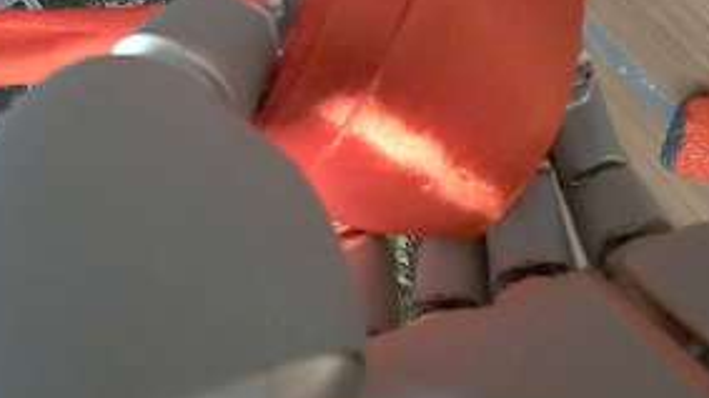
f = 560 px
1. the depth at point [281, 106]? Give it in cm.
10.2 cm.
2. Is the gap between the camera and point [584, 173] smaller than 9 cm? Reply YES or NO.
NO.
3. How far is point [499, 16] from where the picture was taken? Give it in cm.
10.3 cm.
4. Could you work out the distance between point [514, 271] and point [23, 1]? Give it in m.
0.679 m.
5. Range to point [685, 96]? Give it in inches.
13.0 in.
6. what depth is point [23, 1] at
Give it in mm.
615 mm.
